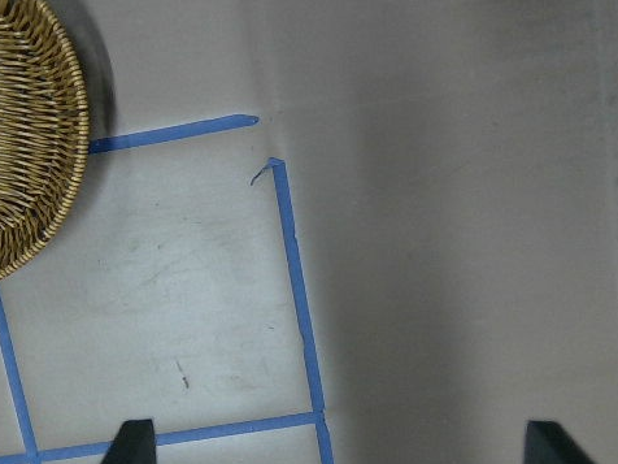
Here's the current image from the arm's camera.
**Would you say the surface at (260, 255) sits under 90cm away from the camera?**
yes

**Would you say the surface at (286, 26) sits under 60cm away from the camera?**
yes

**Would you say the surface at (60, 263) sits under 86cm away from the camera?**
yes

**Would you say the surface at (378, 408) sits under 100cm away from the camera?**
yes

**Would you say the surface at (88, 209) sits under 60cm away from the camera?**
yes

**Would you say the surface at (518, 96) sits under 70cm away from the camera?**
yes

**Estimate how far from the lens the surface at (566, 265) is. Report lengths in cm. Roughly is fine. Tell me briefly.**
Approximately 46cm.

